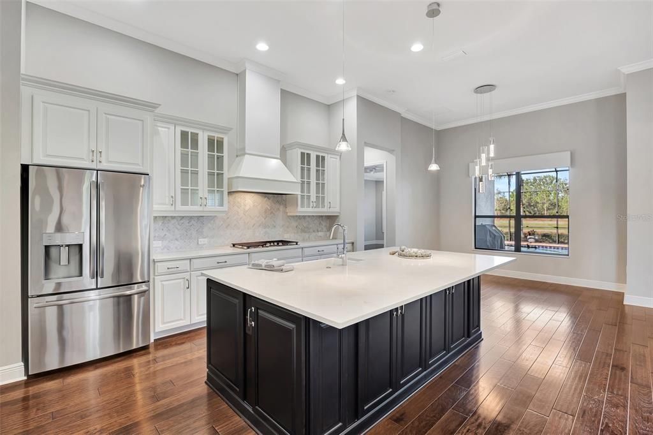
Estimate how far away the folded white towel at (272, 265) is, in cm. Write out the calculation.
Edge pixels: (263, 265), (285, 265)
Physical span ≈ 18.9 cm
Span in pixels = 285 − 263 = 22 px
Focal length ≈ 310 px
Depth = focal length × physical span / span in pixels = 310 × 18.9 / 22 = 266.3 cm
